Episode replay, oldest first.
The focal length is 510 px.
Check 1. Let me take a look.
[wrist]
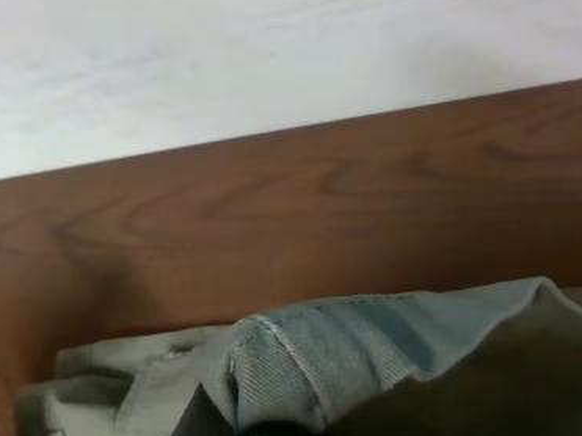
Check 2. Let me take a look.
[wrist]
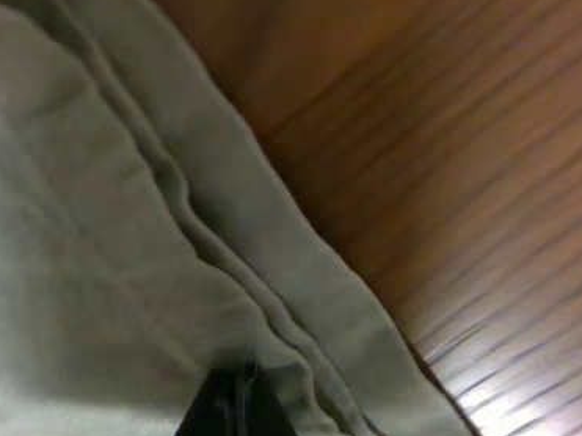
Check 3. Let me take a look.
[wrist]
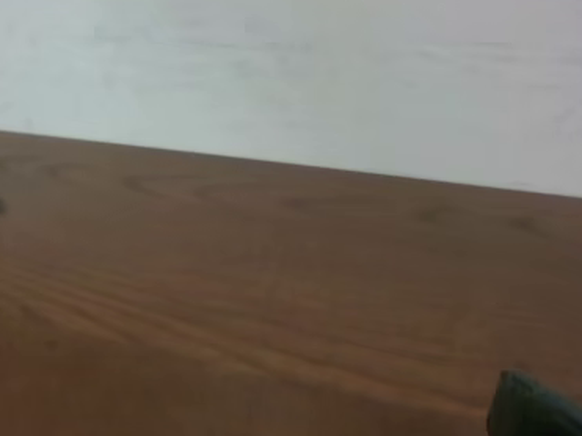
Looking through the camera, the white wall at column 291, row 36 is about 56.2cm away.
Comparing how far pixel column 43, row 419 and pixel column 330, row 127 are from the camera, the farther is pixel column 330, row 127.
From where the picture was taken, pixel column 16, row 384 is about 30.7cm away.
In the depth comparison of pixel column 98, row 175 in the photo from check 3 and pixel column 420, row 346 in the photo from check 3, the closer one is pixel column 420, row 346 in the photo from check 3.
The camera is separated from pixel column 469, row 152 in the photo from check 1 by 53.8cm.
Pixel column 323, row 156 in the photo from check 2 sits 8.4cm from the camera.
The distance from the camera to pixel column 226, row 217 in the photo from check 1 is 56.8cm.
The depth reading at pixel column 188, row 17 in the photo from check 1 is 48.5cm.
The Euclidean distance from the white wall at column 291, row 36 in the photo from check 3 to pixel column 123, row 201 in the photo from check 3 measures 25.7cm.
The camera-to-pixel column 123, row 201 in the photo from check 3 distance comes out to 53.6cm.
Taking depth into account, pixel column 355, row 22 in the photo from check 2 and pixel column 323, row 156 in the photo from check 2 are 2.1cm apart.
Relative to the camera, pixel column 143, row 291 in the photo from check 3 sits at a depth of 40.1cm.
